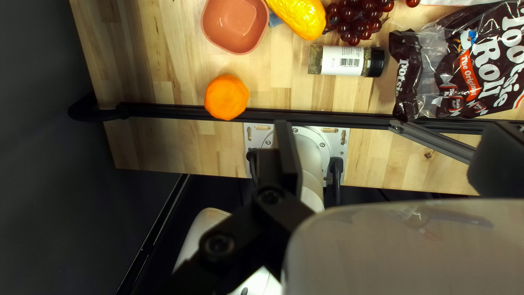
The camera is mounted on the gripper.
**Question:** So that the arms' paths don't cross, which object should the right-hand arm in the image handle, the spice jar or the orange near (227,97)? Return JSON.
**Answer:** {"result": "the spice jar"}

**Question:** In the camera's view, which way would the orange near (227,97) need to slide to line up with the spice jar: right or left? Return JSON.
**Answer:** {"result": "right"}

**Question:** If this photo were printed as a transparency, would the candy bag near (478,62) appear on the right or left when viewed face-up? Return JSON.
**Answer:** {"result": "right"}

